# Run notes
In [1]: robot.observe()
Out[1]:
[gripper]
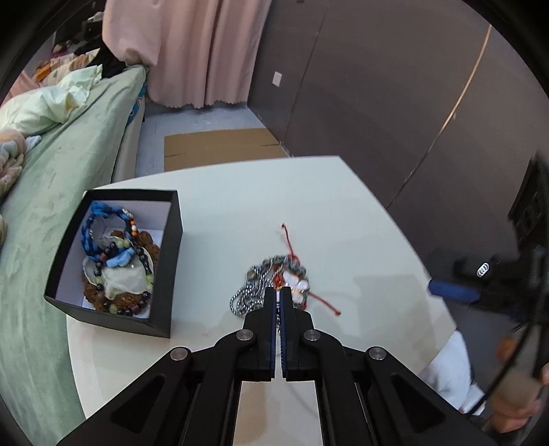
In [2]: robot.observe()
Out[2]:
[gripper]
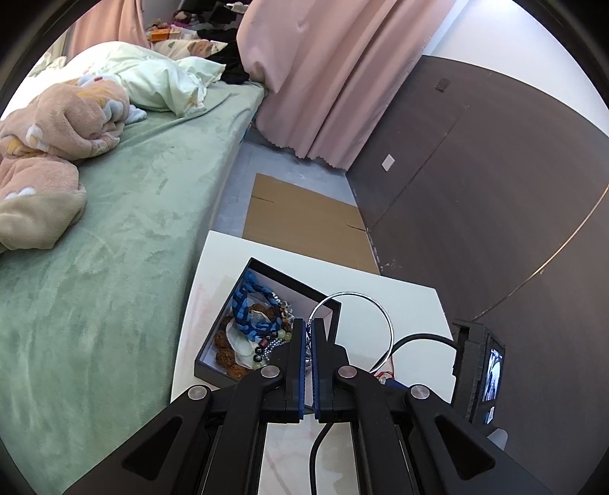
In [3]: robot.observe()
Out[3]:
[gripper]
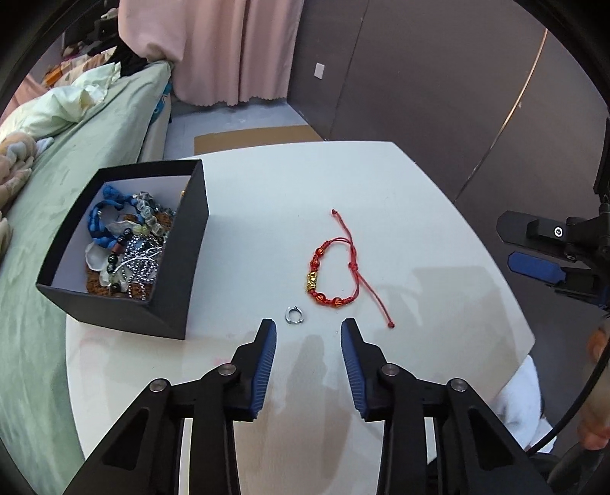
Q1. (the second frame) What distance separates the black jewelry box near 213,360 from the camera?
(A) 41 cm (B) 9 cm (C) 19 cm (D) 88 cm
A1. C

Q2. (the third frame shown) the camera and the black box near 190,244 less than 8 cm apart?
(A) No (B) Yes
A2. A

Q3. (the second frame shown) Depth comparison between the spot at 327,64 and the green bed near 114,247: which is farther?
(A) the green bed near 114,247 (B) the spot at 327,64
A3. B

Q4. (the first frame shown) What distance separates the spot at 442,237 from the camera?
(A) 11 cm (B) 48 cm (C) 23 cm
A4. B

